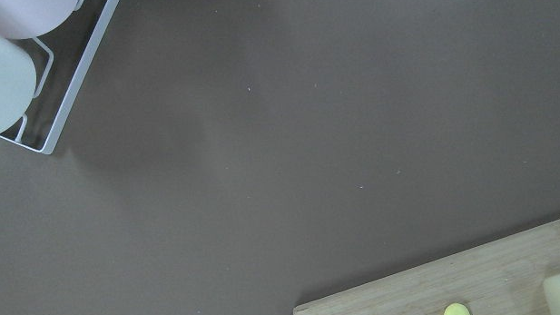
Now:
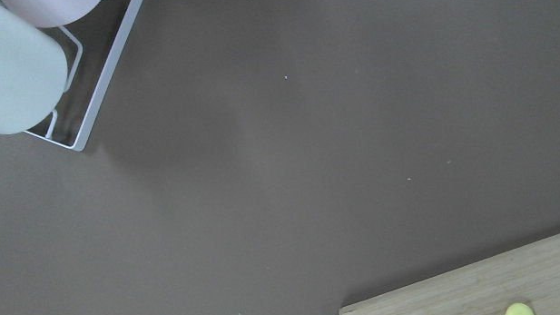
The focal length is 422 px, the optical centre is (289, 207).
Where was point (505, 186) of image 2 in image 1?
[448, 196]
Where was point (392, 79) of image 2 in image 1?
[347, 94]
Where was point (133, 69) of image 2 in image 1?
[103, 77]
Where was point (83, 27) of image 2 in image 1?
[54, 37]
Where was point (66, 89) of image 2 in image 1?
[36, 95]
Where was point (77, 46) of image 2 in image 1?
[48, 54]
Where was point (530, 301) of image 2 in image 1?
[467, 302]
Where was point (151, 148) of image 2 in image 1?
[118, 153]
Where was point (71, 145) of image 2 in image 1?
[40, 149]
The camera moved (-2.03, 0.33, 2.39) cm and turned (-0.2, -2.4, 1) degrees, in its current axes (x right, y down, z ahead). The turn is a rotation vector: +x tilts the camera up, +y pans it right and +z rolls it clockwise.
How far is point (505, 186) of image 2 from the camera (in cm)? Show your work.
Match in image 1: (448, 196)
Lens distortion: small
Without the rotation = (448, 196) rotated by (0.2, 2.4, -1) degrees = (468, 191)
Shift in x = 468 - 505 = -37 px
Pixels from centre = 468 - 289 = 179 px
Depth = (focal length * move right - pixels from centre * move ahead) / shift = (422 * (-2.03) - 179 * 2.39) / (-37) = (-856.66 - 427.81) / (-37) = -1284.47 / (-37) = 34.7 cm
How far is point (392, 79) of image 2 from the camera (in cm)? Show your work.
Match in image 1: (347, 94)
Lens distortion: small
Without the rotation = (347, 94) rotated by (0.2, 2.4, -1) degrees = (363, 91)
Shift in x = 363 - 392 = -29 px
Pixels from centre = 363 - 289 = 74 px
Depth = (focal length * move right - pixels from centre * move ahead) / shift = (422 * (-2.03) - 74 * 2.39) / (-29) = (-856.66 - 176.86) / (-29) = -1033.52 / (-29) = 35.6 cm
